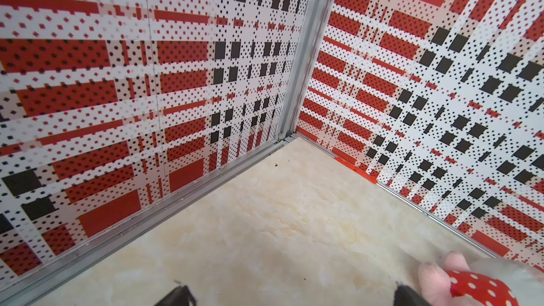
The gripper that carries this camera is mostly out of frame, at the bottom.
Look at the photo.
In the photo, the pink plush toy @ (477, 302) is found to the right of the gripper.
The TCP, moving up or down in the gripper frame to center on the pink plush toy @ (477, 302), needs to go 131 mm down.
